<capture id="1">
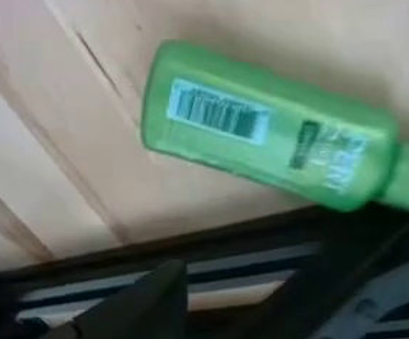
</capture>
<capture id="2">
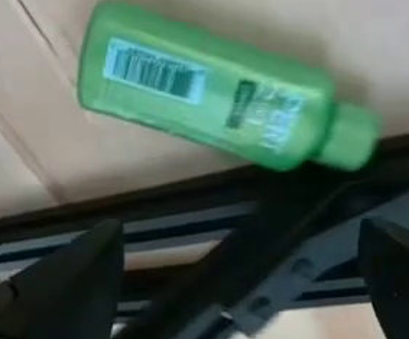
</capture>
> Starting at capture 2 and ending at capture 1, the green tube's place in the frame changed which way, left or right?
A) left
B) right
B) right
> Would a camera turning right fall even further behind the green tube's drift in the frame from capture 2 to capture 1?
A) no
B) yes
A) no
